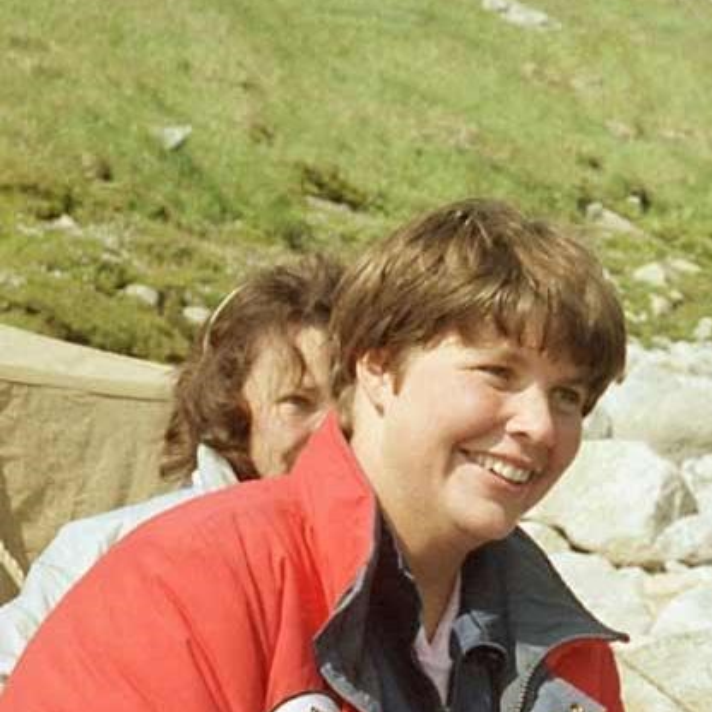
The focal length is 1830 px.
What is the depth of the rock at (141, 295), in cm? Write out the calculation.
Opposite edges: (123, 287), (159, 302)
Real span ≈ 31.2 cm
Apparent span = √((159 − 123)² + (302 − 287)²) = 39 px
Distance from the camera = focal length × real span ÷ apparent span = 1830 × 31.2 ÷ 39 = 1464.0 cm
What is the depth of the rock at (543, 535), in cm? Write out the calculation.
Opposite edges: (528, 519), (562, 552)
Real span ≈ 27.3 cm
Apparent span = √((562 − 528)² + (552 − 519)²) = 47 px
Distance from the camera = focal length × real span ÷ apparent span = 1830 × 27.3 ÷ 47 = 1063.0 cm
